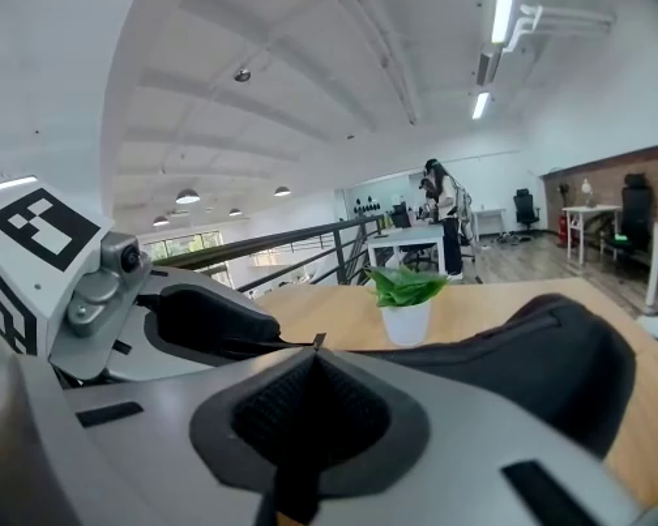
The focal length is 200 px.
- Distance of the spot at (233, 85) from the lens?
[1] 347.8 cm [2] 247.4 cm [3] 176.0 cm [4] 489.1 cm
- 2
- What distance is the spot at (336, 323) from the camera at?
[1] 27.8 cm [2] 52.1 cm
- 2
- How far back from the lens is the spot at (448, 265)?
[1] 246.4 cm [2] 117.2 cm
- 1
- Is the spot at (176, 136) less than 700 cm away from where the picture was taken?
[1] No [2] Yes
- 2
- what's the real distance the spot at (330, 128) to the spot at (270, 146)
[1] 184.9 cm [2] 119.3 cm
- 1
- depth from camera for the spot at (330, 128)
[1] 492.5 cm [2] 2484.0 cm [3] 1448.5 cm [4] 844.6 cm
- 1
